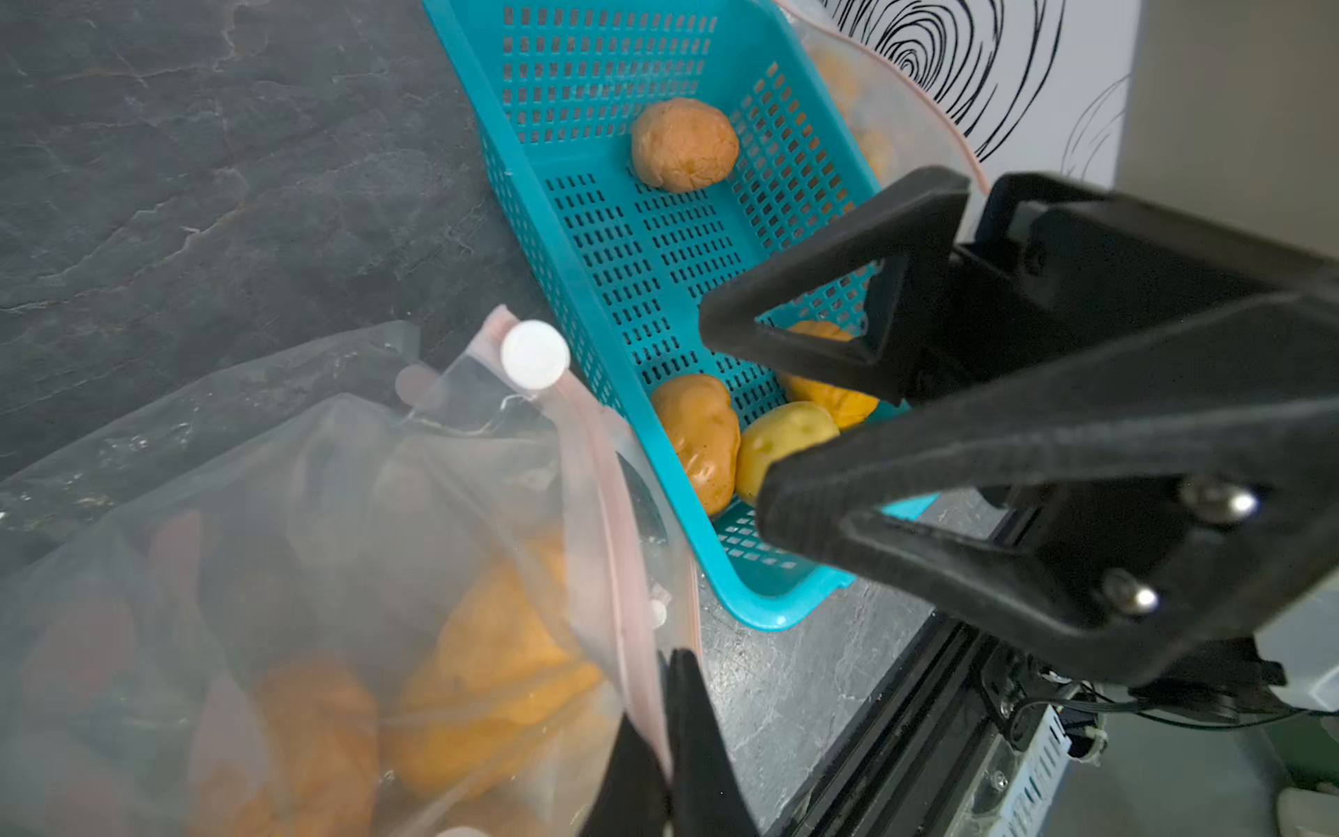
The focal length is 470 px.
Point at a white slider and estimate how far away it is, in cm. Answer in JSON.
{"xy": [533, 356], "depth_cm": 11.7}
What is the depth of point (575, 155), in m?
0.355
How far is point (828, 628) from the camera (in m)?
0.341
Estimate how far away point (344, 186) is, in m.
0.283
